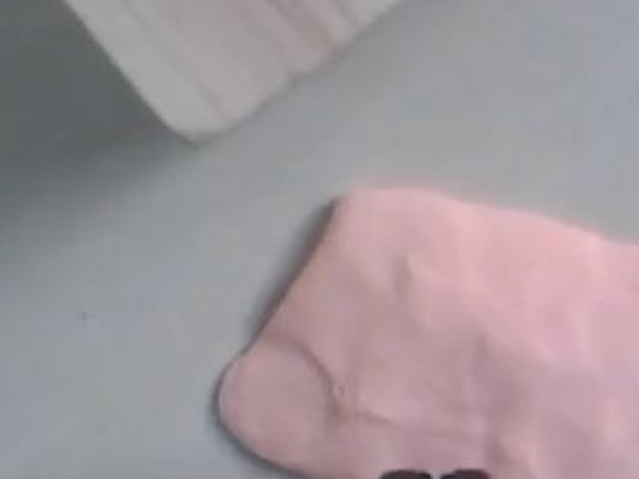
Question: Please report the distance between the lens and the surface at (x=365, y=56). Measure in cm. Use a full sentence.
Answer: The surface at (x=365, y=56) has a depth from the camera of 14.4cm.

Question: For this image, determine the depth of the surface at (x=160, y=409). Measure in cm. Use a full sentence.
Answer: The picture puts the surface at (x=160, y=409) at a depth of 16.4cm.

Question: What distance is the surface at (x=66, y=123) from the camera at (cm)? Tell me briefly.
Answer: From the lens, the surface at (x=66, y=123) is about 15.3cm away.

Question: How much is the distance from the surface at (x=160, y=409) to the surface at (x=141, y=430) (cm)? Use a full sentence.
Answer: The distance from the surface at (x=160, y=409) to the surface at (x=141, y=430) is 0.5cm.

